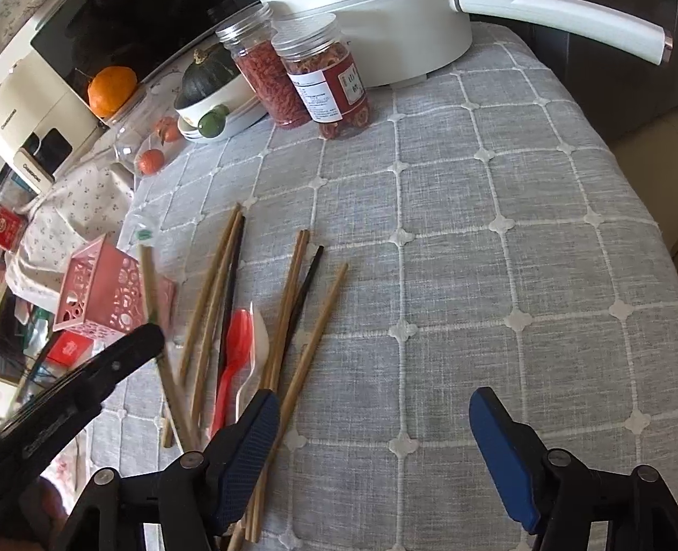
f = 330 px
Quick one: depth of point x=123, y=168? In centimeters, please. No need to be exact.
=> 50cm.
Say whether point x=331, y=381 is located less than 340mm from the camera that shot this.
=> Yep.
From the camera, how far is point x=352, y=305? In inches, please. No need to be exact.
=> 9in.
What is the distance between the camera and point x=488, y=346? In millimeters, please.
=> 175mm.
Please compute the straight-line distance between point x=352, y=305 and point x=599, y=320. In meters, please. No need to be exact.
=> 0.16m.
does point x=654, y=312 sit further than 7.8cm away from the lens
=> Yep.
